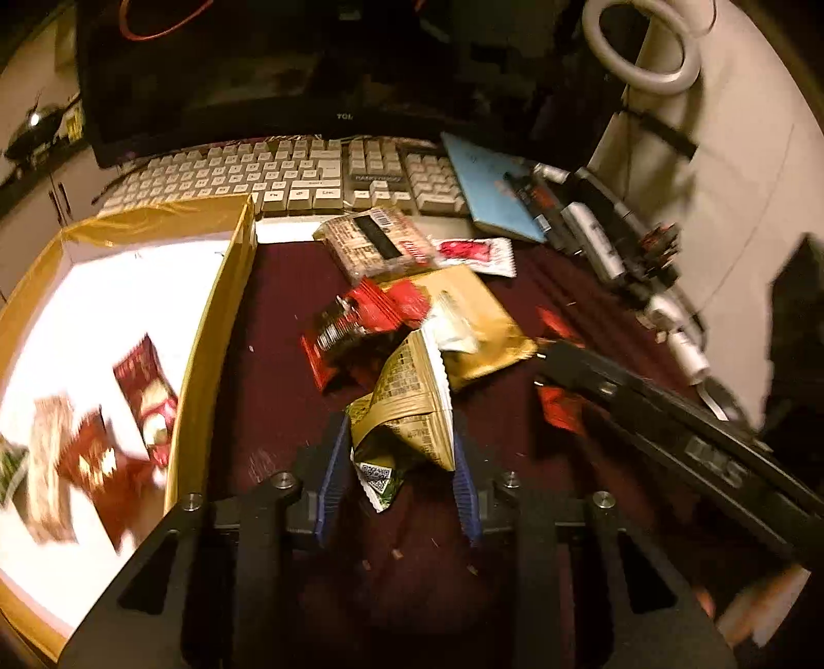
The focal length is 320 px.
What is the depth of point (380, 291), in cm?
16.3
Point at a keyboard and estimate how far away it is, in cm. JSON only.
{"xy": [290, 175], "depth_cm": 26.6}
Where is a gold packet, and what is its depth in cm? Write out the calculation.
Position in the image: (502, 342)
Endpoints: (445, 268), (495, 370)
Apparent span = sqrt((495 - 445)^2 + (370 - 268)^2) = 114 px
Actual span: about 6.8 cm
Depth = focal length * actual span / apparent span = 320 * 6.8 / 114 = 19.1 cm
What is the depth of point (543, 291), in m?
0.249
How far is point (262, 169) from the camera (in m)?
0.271
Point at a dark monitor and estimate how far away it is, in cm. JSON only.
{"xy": [508, 75], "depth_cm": 25.9}
